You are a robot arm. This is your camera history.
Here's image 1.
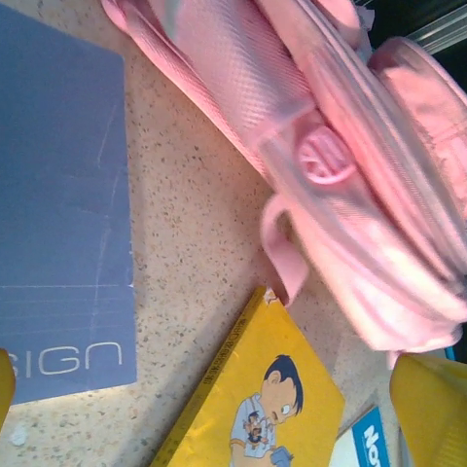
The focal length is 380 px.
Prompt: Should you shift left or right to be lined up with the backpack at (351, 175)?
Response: right

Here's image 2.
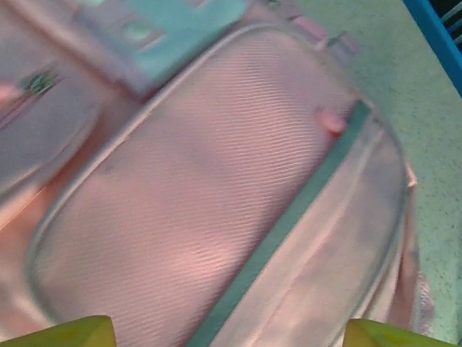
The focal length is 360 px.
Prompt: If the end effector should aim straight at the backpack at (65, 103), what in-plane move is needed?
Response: left by 8.9 centimetres, up by 3.3 centimetres

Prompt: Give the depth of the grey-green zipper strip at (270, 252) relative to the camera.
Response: 18.8 centimetres

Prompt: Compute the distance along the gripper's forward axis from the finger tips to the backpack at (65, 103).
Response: 13.0 centimetres

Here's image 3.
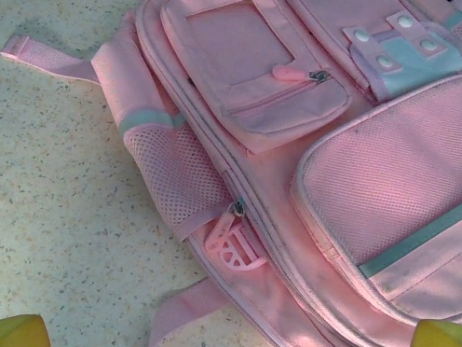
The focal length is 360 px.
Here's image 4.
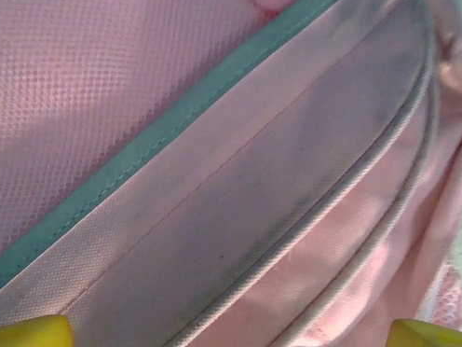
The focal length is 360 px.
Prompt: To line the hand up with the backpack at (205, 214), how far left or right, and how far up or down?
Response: left by 0.8 centimetres, up by 1.6 centimetres

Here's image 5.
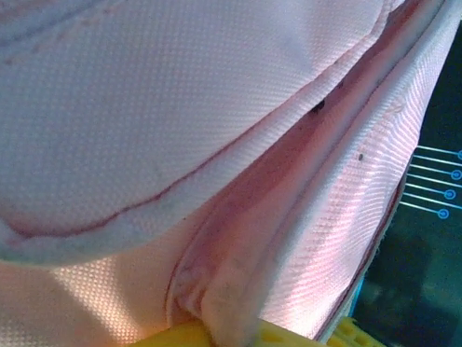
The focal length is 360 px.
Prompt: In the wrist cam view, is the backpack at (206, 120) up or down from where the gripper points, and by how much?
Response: up by 5.0 centimetres

